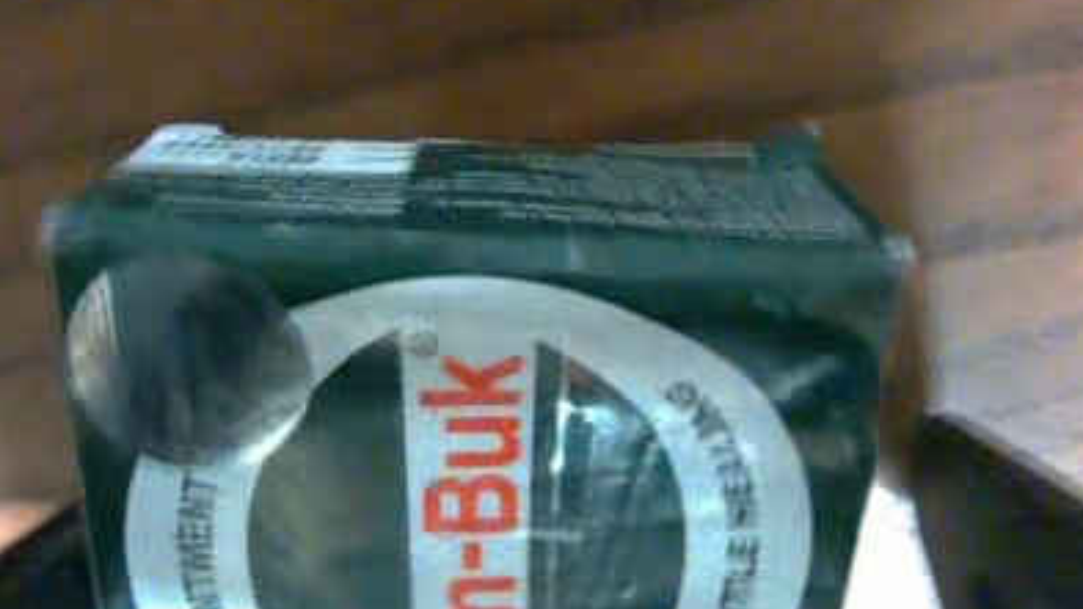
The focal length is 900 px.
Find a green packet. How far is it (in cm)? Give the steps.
Location: (475, 370)
Endpoints: (73, 406), (874, 406)
Size in pixels = 874 − 73 = 801 px
Actual size ≈ 5.8 cm
Distance = focal length × actual size ÷ size in pixels = 900 × 5.8 ÷ 801 = 6.5 cm
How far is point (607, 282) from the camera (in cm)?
6.2
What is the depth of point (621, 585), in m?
0.07
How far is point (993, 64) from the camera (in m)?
0.09
